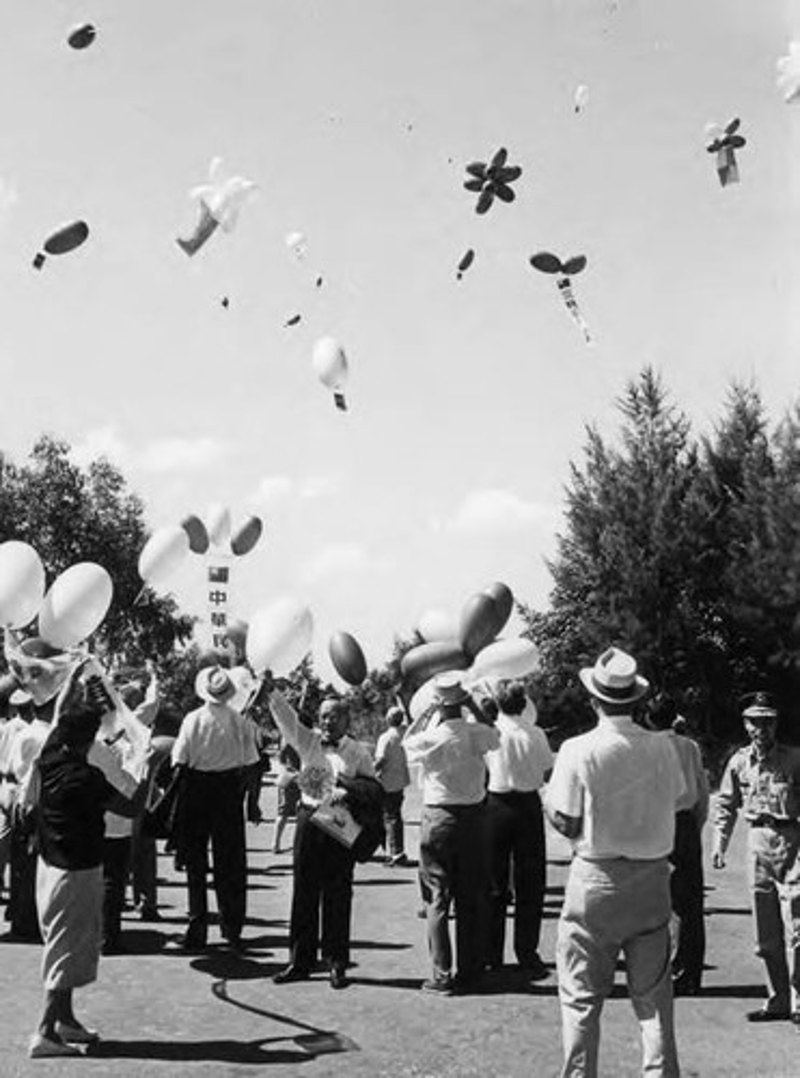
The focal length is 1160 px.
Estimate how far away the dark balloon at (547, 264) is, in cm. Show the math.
Endpoints: (530, 255), (561, 270)
Real span: about 34.5 cm
Apparent span = sqrt((561 - 530)^2 + (270 - 255)^2) = 34 px
Depth = focal length * real span / apparent span = 1160 * 34.5 / 34 = 1177.1 cm
